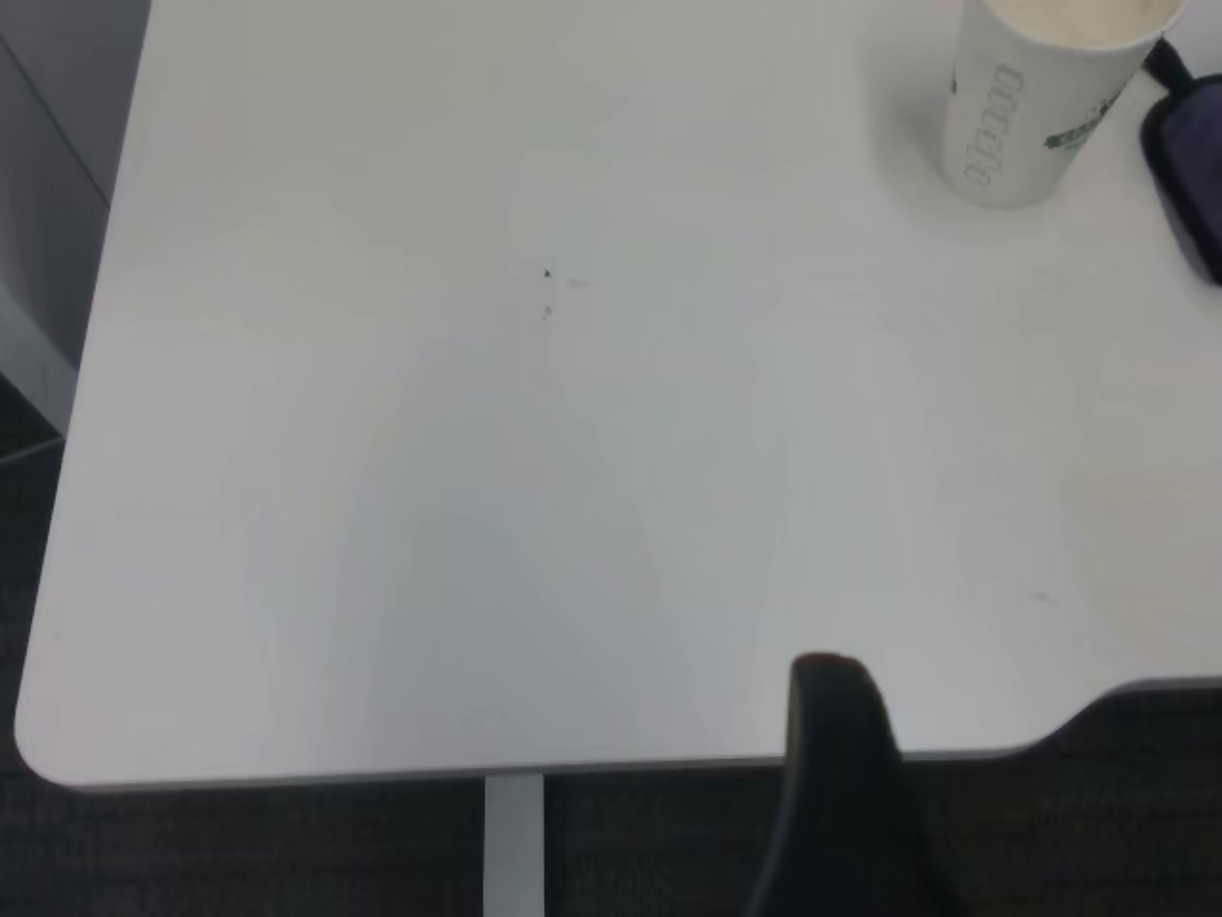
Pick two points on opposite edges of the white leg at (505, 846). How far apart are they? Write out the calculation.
Physical size ≈ 6.3 cm
Opposite edges: (485, 846), (543, 846)
Size in the image = 543 − 485 = 58 px
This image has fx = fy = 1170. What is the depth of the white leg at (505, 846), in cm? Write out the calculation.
Depth = focal length × physical size ÷ size in the image = 1170 × 6.3 ÷ 58 = 127.1 cm
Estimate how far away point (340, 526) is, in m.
0.518
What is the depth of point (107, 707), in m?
0.488
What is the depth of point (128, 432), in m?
0.542
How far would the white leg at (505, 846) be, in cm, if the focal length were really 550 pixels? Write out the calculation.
Depth = focal length × physical size ÷ size in the image = 550 × 6.3 ÷ 58 = 59.7 cm
